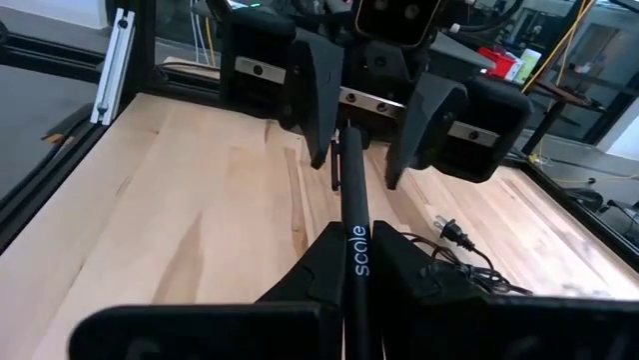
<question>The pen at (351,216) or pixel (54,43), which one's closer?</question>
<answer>pen at (351,216)</answer>
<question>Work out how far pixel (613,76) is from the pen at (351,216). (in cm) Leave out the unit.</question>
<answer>565.2</answer>
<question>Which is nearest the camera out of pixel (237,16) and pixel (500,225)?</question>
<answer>pixel (237,16)</answer>
